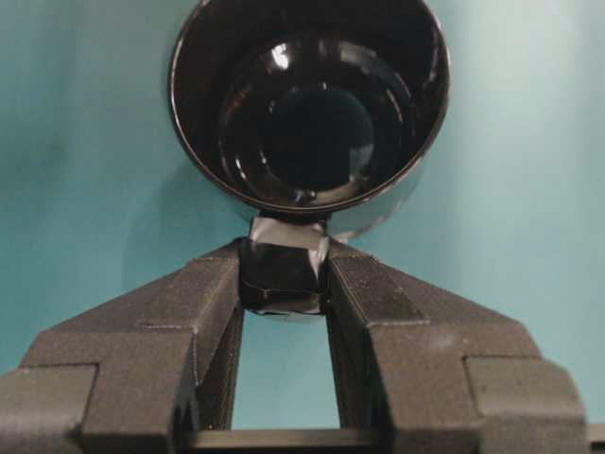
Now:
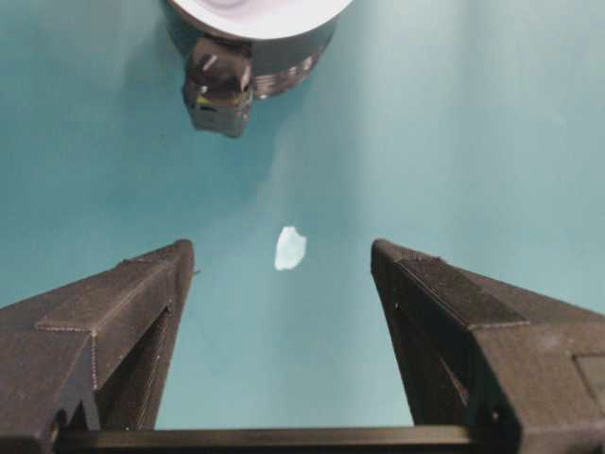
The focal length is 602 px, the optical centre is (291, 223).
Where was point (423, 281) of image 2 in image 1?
on the gripper
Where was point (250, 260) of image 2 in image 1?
out of view
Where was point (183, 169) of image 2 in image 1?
hidden
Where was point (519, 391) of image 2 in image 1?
on the gripper
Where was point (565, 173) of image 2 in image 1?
out of view
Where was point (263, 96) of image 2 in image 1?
hidden
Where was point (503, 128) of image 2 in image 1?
out of view
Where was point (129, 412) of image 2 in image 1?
on the gripper
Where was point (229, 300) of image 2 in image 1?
out of view
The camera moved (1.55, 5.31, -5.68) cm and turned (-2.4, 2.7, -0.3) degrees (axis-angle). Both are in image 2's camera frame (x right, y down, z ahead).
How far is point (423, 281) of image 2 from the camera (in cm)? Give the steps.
Same point in image 1: it moves with the camera, so can't triangulate
Depth by eye ≈ 12.6 cm
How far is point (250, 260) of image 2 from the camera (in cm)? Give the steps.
Same point in image 1: out of view, so can't triangulate
Depth by eye ≈ 25.2 cm
